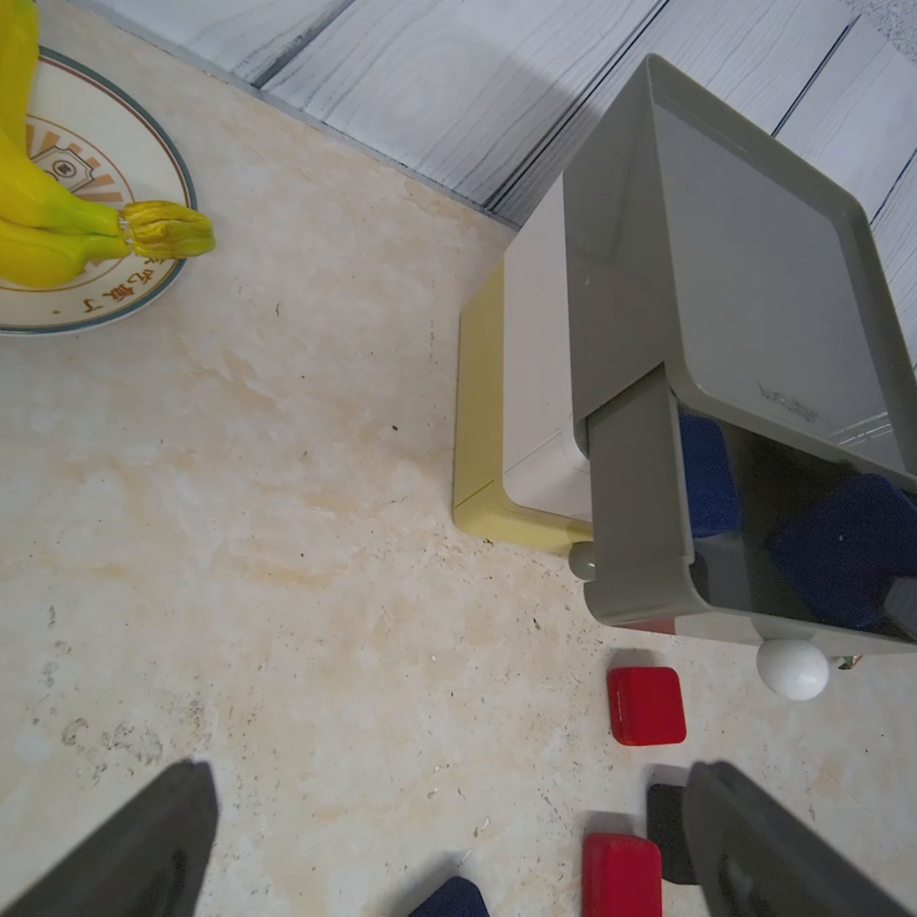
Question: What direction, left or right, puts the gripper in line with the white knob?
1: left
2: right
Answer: 2: right

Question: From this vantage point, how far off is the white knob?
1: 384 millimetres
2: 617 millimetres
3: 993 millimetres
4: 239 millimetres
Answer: 4: 239 millimetres

